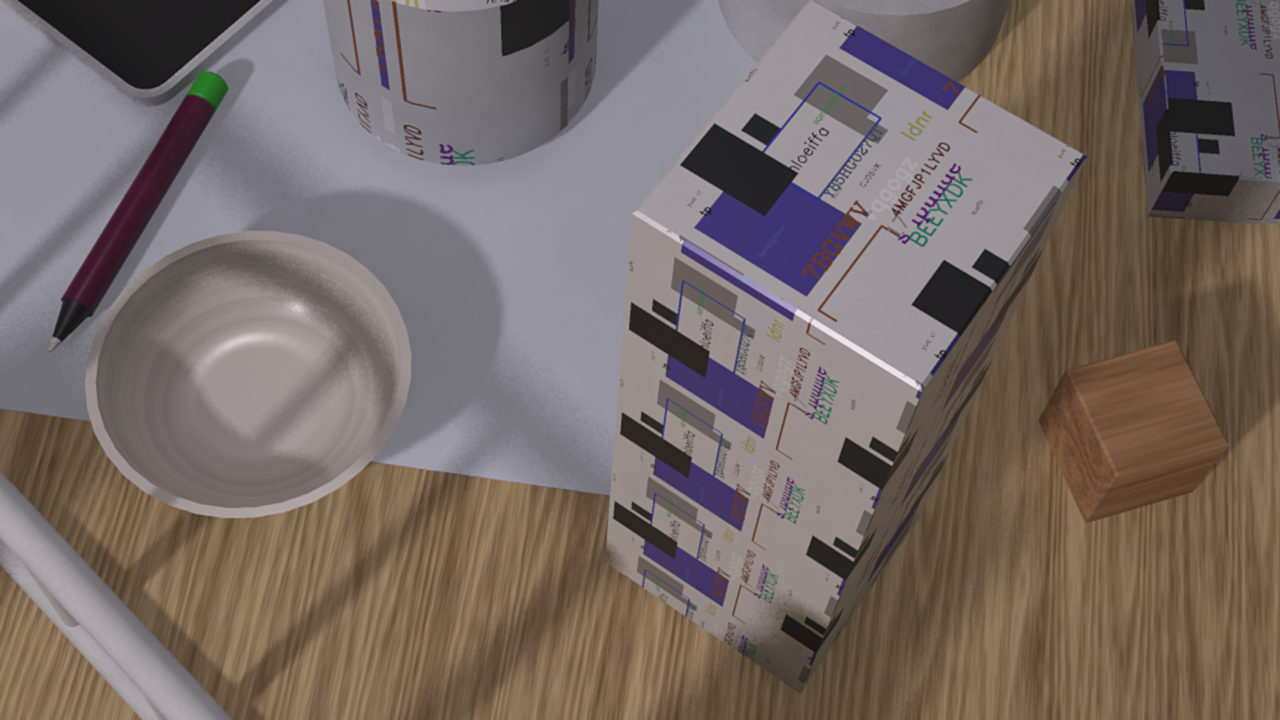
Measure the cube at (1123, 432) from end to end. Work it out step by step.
Real span ≈ 4.6 cm
Edges: (1058, 462), (1204, 396)
Apparent span = √((1204 − 1058)² + (462 − 396)²) = 160 px
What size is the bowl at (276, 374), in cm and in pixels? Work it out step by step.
Real span ≈ 9.2 cm
Edges: (86, 374), (410, 374)
Apparent span = 410 − 86 = 324 px
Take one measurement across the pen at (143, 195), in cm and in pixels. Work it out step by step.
Real span ≈ 10.6 cm
Edges: (49, 351), (217, 74)
Apparent span = √((217 − 49)² + (351 − 74)²) = 324 px
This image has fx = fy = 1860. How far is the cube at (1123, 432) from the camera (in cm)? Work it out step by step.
Depth = focal length × real span ÷ apparent span = 1860 × 4.6 ÷ 160 = 53.5 cm
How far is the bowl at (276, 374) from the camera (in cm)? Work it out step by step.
Depth = focal length × real span ÷ apparent span = 1860 × 9.2 ÷ 324 = 52.8 cm
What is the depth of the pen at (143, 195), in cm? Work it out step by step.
Depth = focal length × real span ÷ apparent span = 1860 × 10.6 ÷ 324 = 60.9 cm
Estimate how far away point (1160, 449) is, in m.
0.523
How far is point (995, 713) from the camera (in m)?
0.522
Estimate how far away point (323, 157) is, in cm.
59.6
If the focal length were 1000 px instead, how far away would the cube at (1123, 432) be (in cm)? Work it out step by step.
Depth = focal length × real span ÷ apparent span = 1000 × 4.6 ÷ 160 = 28.8 cm
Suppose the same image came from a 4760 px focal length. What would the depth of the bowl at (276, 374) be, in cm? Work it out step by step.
Depth = focal length × real span ÷ apparent span = 4760 × 9.2 ÷ 324 = 135.2 cm
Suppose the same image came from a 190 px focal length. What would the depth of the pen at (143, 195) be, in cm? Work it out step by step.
Depth = focal length × real span ÷ apparent span = 190 × 10.6 ÷ 324 = 6.2 cm
